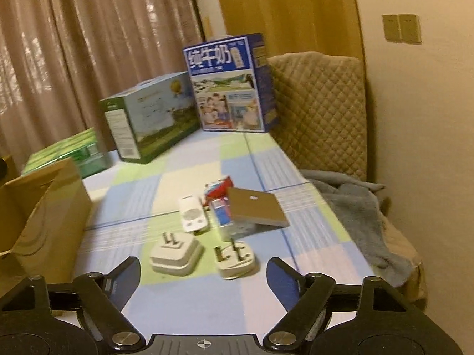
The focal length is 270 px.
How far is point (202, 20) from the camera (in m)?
1.300
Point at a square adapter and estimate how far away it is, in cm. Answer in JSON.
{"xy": [174, 254], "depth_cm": 35.8}
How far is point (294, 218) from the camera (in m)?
0.403
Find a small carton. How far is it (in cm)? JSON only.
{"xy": [258, 208], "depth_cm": 40.8}
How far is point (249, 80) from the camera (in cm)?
65.4
